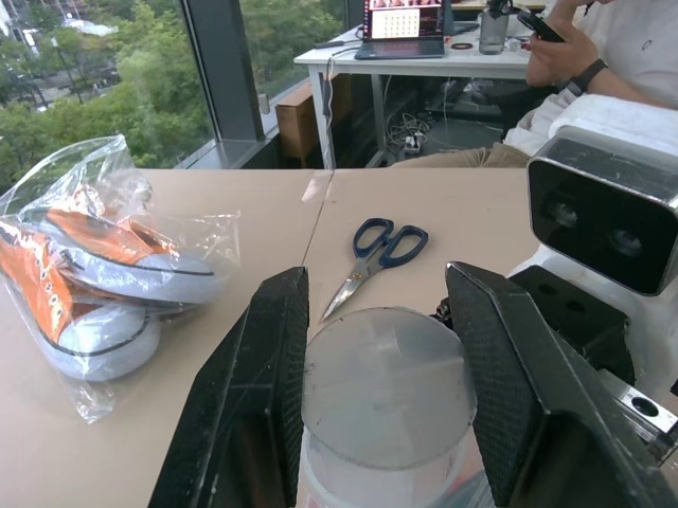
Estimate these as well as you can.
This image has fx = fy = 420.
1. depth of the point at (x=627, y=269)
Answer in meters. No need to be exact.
~0.11 m
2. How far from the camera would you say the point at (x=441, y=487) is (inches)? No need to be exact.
~4 in
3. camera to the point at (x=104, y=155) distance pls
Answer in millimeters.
~436 mm
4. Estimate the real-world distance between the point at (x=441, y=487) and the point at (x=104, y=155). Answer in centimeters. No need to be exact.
~46 cm
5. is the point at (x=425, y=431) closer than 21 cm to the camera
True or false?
true
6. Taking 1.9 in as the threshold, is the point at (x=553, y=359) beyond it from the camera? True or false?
true
